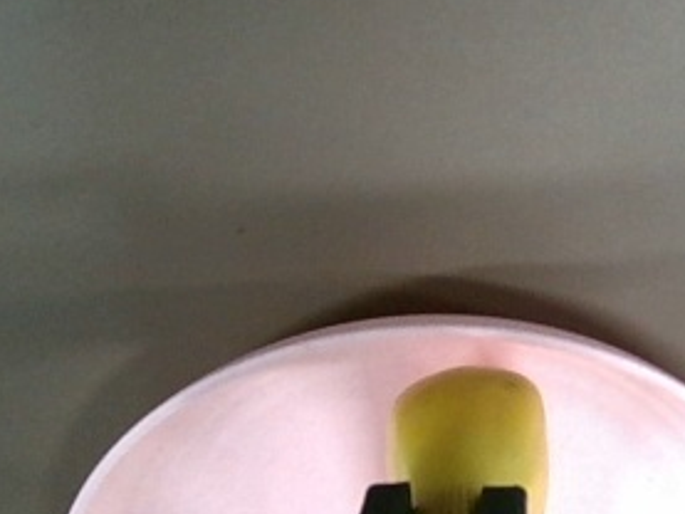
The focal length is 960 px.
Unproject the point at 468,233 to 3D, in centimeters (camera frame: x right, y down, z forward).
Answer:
(3.1, -0.6, 23.0)

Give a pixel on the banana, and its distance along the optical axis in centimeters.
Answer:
(456, 458), 17.6 centimeters

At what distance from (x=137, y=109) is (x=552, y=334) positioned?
0.108 metres

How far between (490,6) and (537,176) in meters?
0.042

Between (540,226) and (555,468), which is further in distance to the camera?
(555,468)

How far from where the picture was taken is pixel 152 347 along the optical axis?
0.256 m

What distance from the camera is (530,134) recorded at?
0.706 feet

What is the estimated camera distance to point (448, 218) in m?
0.228

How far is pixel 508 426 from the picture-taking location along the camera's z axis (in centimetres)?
18.2

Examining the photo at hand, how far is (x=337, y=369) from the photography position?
24.0cm

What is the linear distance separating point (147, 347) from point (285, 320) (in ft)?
0.120

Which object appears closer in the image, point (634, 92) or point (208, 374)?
point (634, 92)

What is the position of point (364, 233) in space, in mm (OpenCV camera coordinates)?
(6, -6, 233)

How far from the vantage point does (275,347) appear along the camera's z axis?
0.231m

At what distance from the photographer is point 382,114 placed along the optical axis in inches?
8.55

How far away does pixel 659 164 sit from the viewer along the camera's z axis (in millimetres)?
215

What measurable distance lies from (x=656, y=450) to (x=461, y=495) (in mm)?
98
